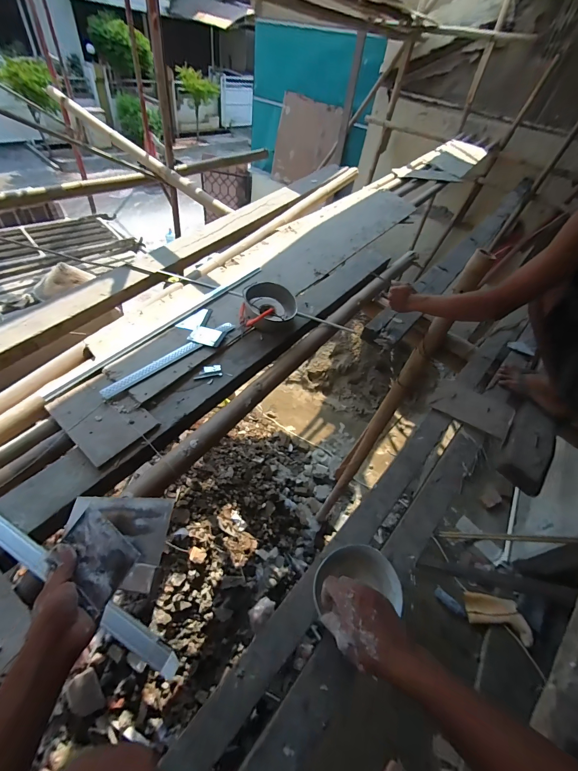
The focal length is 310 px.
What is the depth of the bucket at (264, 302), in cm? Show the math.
Edges: (240, 308), (297, 308)
Actual size ≈ 20.4 cm
Size in pixels = 297 − 240 = 57 px
Depth = focal length × actual size ÷ size in pixels = 310 × 20.4 ÷ 57 = 110.9 cm
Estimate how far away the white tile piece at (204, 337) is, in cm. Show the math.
Edges: (191, 332), (223, 339)
Actual size ≈ 10.8 cm
Size in pixels = √((223 − 191)² + (339 − 332)²) = 33 px
Depth = focal length × actual size ÷ size in pixels = 310 × 10.8 ÷ 33 = 101.5 cm
